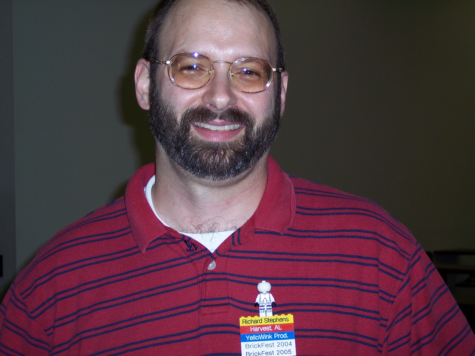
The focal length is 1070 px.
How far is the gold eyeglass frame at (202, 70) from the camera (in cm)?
133.7
